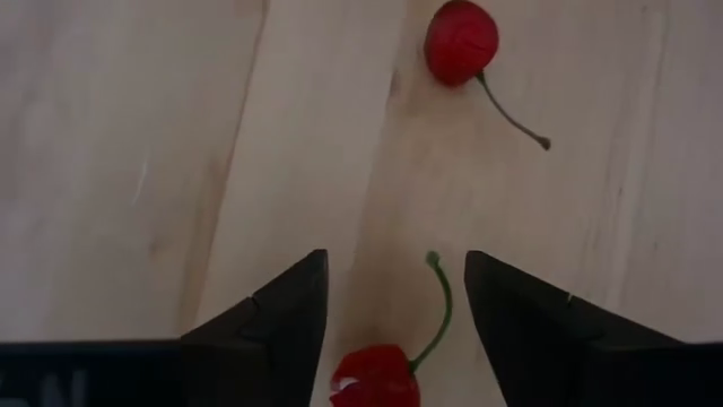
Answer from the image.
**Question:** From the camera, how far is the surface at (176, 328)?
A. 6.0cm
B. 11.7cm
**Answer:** B

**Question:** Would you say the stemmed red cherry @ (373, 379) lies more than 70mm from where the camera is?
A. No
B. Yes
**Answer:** B

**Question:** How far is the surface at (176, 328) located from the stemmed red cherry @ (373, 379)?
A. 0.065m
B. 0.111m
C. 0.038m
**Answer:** A

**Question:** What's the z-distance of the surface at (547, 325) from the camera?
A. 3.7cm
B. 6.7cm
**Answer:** B

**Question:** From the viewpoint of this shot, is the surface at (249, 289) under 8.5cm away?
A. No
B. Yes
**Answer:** A

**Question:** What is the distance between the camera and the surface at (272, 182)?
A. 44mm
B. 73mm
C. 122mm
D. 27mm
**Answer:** C

